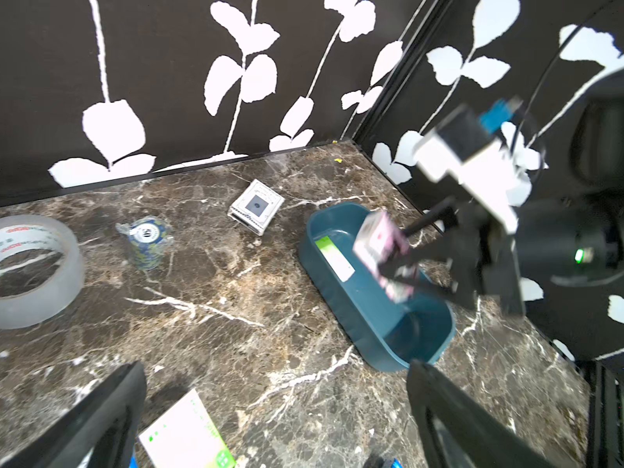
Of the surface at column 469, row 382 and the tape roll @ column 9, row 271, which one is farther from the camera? surface at column 469, row 382
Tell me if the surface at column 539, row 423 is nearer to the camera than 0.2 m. No.
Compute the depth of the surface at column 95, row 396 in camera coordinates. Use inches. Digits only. 2.7
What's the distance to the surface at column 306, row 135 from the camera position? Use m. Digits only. 0.664
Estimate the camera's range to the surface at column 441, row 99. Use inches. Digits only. 26.8
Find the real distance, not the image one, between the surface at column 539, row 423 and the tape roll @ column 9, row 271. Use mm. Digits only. 761
